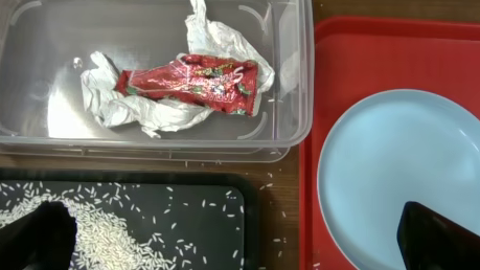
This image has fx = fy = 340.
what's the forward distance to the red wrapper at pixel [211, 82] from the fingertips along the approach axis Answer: around 0.225 m
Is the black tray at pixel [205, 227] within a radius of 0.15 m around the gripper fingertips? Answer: no
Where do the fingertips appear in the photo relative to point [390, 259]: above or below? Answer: above
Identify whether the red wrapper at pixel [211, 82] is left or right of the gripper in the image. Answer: left
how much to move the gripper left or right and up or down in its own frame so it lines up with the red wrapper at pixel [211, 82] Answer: left: 0.023 m, down: 0.053 m
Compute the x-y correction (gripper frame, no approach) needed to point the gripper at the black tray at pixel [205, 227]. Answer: left: 0.028 m, down: 0.172 m
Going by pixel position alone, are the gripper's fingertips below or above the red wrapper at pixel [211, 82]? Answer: below
